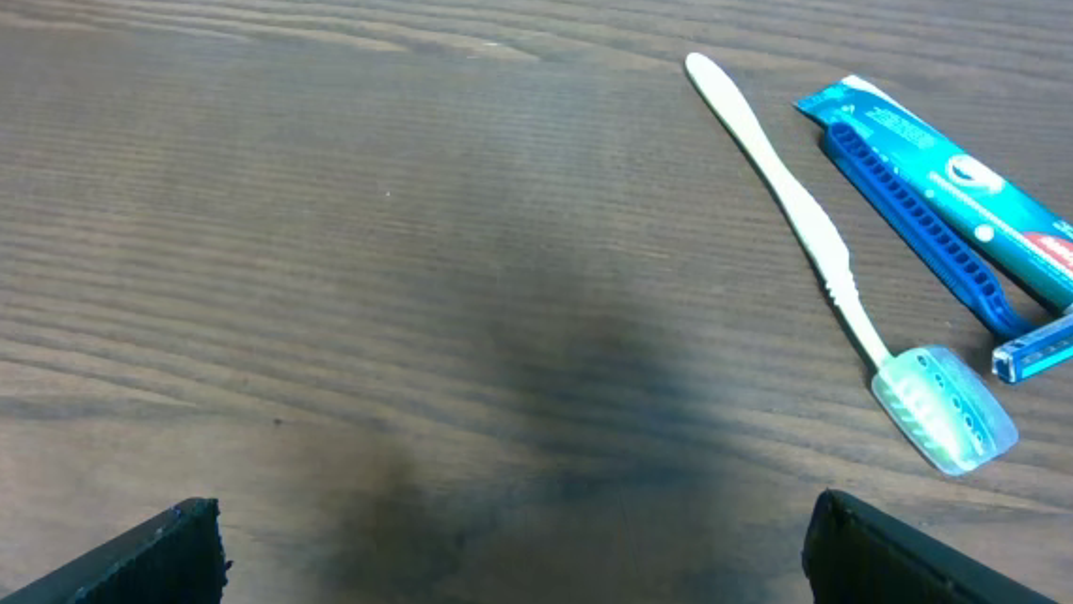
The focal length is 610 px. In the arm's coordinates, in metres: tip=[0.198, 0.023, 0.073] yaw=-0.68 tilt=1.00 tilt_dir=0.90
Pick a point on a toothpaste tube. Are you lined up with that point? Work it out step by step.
Toothpaste tube: pixel (1038, 247)
Going straight down, the gripper lands at: (498, 592)
Gap right in the image ≈ 0.177 m
Gap up in the image ≈ 0.104 m
Image right, in the arm's axes = (cos(yaw), sin(yaw)) = (cos(-0.68), sin(-0.68)) = (0.778, -0.629)
Image up, in the arm's axes = (-sin(yaw), cos(yaw)) = (0.629, 0.778)
Move = gap right × image right + gap up × image up = 0.177 × (0.778, -0.629) + 0.104 × (0.629, 0.778) = (0.203, -0.030) m
New position = tip + move = (0.198, 0.023) + (0.203, -0.030) = (0.401, -0.007) m
Distance to move = √(0.203² + (-0.030)²) = 0.205 m
Lined up (within 0.02 m)? 0.205 ≥ 0.02, so no
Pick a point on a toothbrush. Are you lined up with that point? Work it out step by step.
Toothbrush: pixel (942, 407)
Going straight down, the gripper lands at: (498, 592)
Gap right in the image ≈ 0.130 m
Gap up in the image ≈ 0.048 m
Image right, in the arm's axes = (cos(yaw), sin(yaw)) = (cos(-0.68), sin(-0.68)) = (0.778, -0.629)
Image up, in the arm's axes = (-sin(yaw), cos(yaw)) = (0.629, 0.778)
Move = gap right × image right + gap up × image up = 0.130 × (0.778, -0.629) + 0.048 × (0.629, 0.778) = (0.131, -0.044) m
New position = tip + move = (0.198, 0.023) + (0.131, -0.044) = (0.329, -0.021) m
Distance to move = √(0.131² + (-0.044)²) = 0.138 m
Lined up (within 0.02 m)? 0.138 ≥ 0.02, so no
